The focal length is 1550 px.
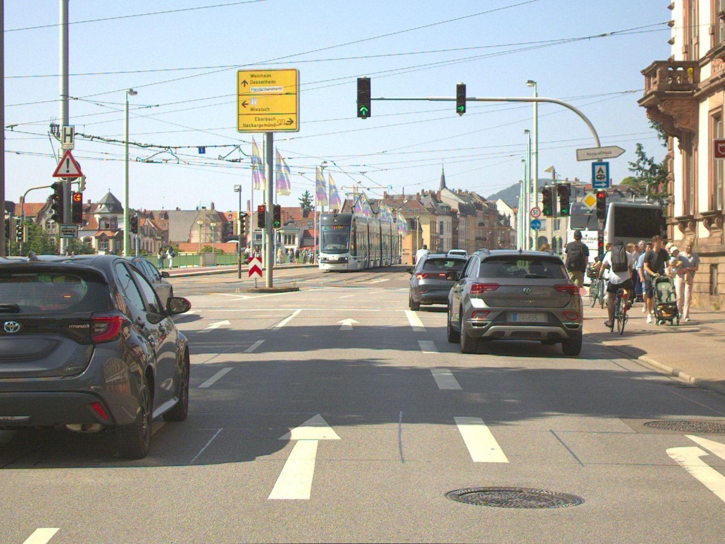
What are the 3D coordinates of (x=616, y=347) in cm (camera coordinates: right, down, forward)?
(405, 119, 2475)

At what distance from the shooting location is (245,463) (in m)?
11.0

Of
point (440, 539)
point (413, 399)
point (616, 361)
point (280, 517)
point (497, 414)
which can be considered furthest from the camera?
point (616, 361)

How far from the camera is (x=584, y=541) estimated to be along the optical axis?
26.9 ft

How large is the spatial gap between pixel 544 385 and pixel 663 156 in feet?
106

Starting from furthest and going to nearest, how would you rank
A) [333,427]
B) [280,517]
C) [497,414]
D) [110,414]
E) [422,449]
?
[497,414], [333,427], [422,449], [110,414], [280,517]

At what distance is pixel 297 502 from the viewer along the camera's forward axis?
9172 millimetres

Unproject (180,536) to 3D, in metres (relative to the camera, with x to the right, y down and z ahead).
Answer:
(-0.94, 1.37, 8.06)

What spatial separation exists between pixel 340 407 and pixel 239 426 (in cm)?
188

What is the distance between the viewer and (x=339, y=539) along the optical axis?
8.00 m

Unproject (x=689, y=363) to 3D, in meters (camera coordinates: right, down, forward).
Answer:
(4.34, 1.20, 20.62)

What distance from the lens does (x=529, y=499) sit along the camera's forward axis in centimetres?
948

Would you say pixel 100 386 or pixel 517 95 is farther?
pixel 517 95

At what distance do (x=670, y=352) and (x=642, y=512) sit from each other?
1445cm

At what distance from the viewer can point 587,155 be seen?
4393cm

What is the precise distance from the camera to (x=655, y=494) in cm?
965

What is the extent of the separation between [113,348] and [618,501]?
11.3 ft

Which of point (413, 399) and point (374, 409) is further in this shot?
point (413, 399)

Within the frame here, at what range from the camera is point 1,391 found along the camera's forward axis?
10.2m

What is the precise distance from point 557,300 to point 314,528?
14.3 m

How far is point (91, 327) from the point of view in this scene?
408 inches

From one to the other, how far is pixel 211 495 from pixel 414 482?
4.57ft
